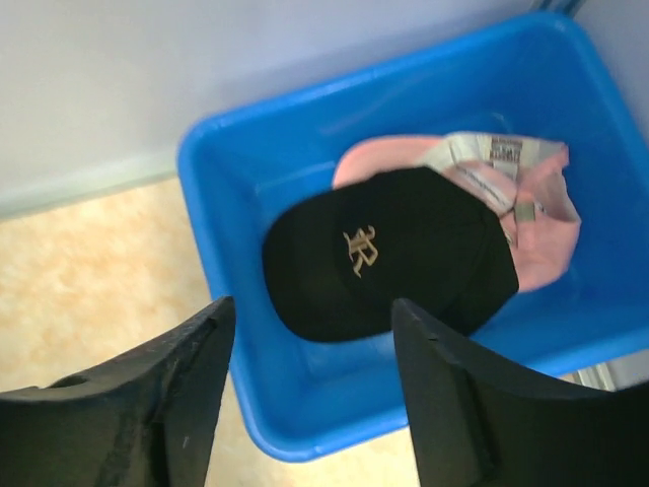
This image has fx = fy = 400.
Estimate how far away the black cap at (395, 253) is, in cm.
40.0
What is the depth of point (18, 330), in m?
0.468
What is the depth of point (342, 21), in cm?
35.0
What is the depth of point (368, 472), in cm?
42.1
